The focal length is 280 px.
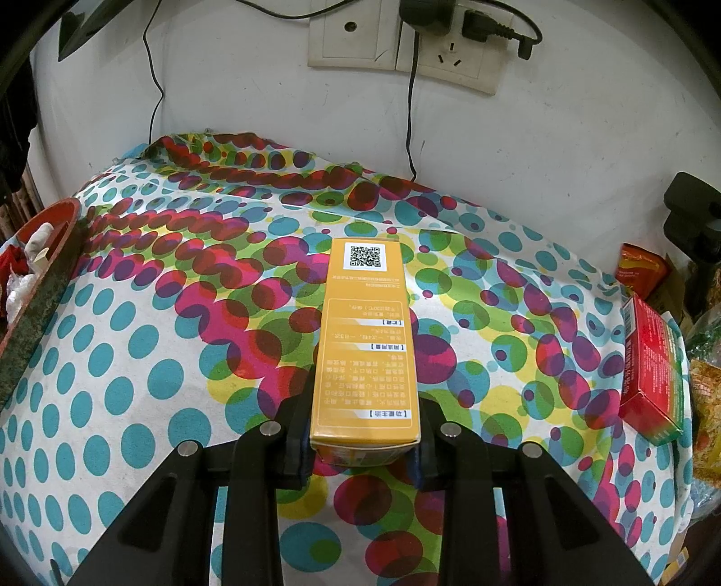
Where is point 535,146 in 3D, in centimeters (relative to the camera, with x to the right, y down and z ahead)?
(15.0, -13.7, 17.4)

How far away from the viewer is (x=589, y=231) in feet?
0.65

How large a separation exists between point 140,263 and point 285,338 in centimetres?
14.9

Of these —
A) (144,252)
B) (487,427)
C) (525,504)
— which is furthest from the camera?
(144,252)

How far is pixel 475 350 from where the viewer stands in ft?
0.47

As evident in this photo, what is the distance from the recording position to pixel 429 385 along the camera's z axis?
0.424 feet

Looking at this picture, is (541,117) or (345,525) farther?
(541,117)

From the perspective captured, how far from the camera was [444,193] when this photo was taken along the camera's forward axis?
240 millimetres

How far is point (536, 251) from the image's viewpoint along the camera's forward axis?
0.691 ft

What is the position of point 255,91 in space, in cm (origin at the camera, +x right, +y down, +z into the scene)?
(-11.4, -23.2, 21.8)

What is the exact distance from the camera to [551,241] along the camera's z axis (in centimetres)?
22.2

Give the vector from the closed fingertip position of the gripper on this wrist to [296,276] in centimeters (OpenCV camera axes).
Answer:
(-4.1, -5.4, 4.0)

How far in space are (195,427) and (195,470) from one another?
63 millimetres

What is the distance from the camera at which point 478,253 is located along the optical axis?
0.18 metres

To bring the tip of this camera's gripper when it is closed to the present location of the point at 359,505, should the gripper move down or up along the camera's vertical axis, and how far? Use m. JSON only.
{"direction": "down", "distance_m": 0.045}

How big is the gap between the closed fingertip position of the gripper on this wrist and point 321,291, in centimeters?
6.1

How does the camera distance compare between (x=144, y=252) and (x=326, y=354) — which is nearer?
(x=326, y=354)

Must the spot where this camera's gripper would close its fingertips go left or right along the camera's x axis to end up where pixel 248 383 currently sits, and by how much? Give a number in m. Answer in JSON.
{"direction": "left", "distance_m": 0.056}

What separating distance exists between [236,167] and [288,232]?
161 millimetres

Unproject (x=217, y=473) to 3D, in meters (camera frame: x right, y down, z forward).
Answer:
(-0.041, 0.048, 0.061)

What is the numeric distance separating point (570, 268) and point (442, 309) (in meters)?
0.16

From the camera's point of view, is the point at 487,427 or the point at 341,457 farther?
the point at 487,427

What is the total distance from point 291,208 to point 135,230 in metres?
0.16

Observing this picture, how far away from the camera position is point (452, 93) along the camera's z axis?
6.70 inches

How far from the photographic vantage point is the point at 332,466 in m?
0.10

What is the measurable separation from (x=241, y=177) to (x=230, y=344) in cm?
20.9

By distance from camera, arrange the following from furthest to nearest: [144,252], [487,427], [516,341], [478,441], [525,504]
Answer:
1. [144,252]
2. [516,341]
3. [487,427]
4. [478,441]
5. [525,504]
